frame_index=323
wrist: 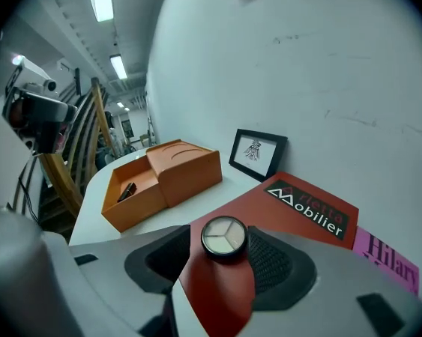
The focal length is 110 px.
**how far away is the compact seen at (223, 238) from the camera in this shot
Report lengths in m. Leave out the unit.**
0.103

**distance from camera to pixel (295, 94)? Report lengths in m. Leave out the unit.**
0.160

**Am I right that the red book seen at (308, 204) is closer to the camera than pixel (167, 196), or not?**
yes

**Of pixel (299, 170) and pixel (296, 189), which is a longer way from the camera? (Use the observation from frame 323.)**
pixel (299, 170)

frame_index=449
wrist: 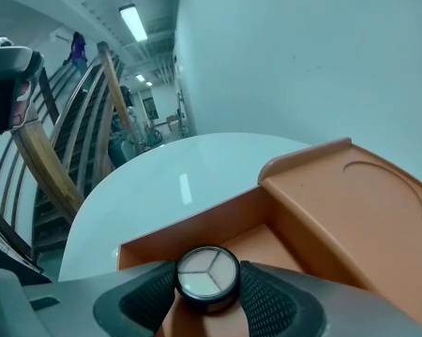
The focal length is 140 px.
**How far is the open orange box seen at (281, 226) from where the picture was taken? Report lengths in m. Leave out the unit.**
0.111

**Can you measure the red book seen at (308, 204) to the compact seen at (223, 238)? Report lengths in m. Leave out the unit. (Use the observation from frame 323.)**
0.138

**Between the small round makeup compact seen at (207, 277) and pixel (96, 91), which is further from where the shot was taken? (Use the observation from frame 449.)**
pixel (96, 91)

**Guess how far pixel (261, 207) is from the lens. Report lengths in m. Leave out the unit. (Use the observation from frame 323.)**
0.151

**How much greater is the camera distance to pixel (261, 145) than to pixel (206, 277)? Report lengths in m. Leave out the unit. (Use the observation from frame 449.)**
0.280

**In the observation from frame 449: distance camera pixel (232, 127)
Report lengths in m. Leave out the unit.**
0.900

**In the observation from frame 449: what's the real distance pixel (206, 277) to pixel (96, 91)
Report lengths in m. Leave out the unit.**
2.488

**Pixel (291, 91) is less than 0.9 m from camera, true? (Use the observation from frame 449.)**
yes

